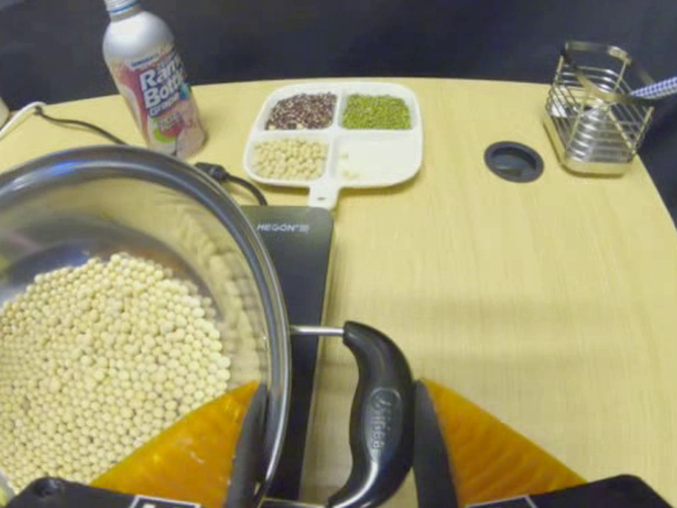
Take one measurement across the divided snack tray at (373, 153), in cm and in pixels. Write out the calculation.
Real size: about 15.7 cm
Edges: (247, 144), (421, 144)
Size in pixels = 421 - 247 = 174 px
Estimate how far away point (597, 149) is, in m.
0.300
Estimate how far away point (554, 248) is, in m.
0.286
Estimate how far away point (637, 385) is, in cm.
20.7
